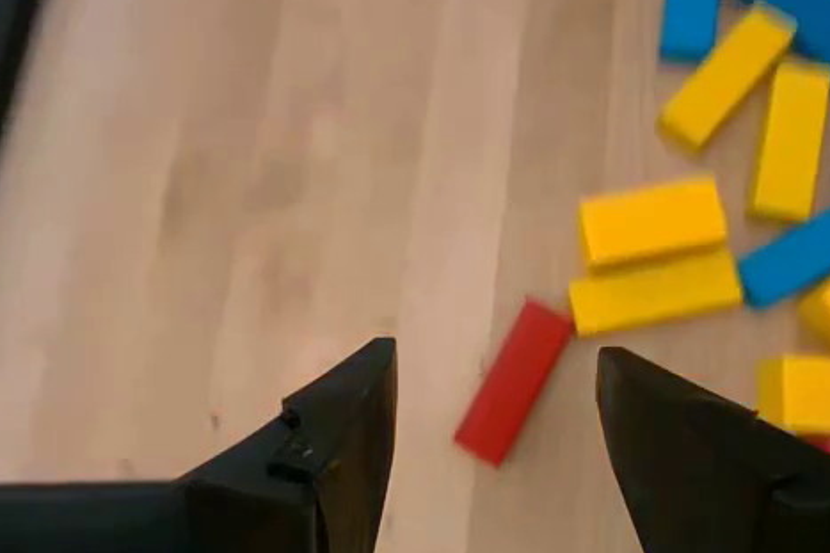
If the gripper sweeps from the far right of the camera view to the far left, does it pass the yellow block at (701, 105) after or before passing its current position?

Before.

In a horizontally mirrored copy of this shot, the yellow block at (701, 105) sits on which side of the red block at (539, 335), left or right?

Left.

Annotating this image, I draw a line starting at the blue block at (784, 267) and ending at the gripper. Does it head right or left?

Left.

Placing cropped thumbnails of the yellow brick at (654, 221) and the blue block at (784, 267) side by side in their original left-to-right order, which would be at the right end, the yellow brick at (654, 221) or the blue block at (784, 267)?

The blue block.

